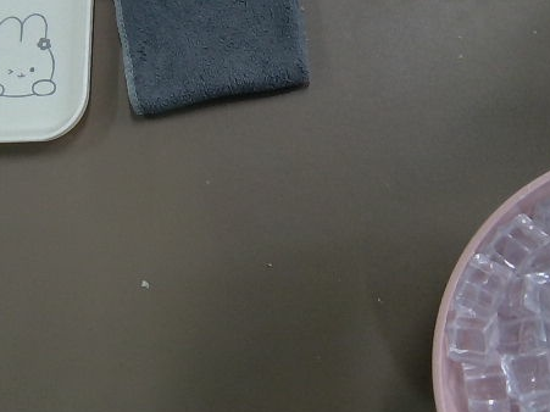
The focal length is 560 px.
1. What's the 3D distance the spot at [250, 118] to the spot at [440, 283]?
15.8 centimeters
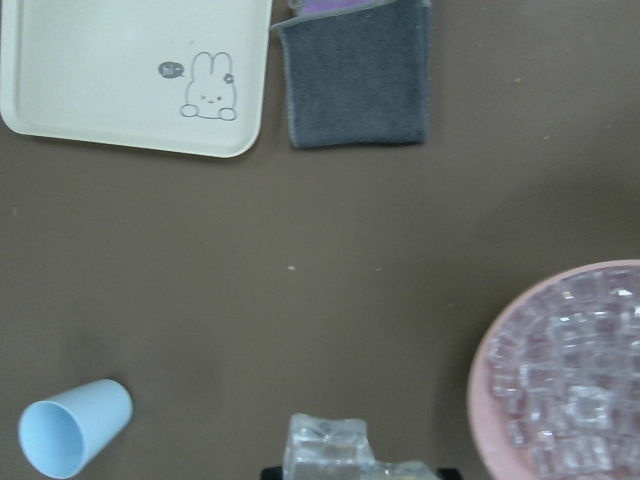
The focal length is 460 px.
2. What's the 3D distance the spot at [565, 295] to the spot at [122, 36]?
47.0 centimeters
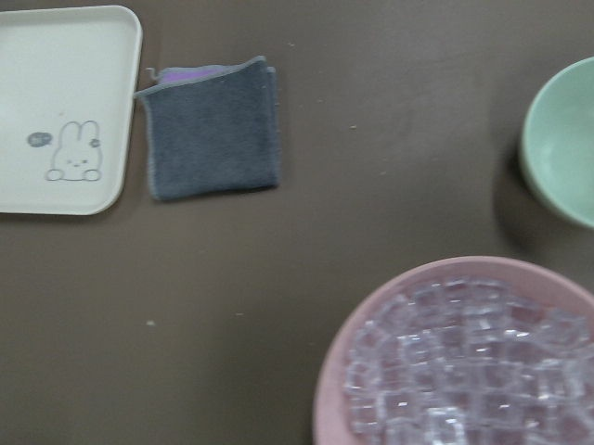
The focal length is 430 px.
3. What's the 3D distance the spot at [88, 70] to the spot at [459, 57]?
37.2 centimeters
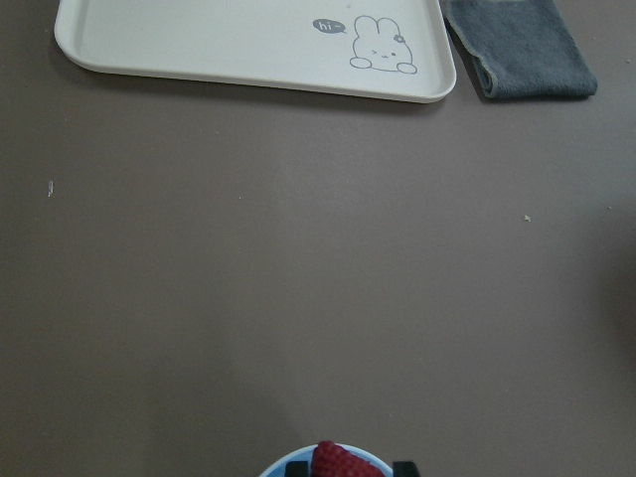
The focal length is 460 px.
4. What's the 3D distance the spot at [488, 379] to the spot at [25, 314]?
27.5 centimeters
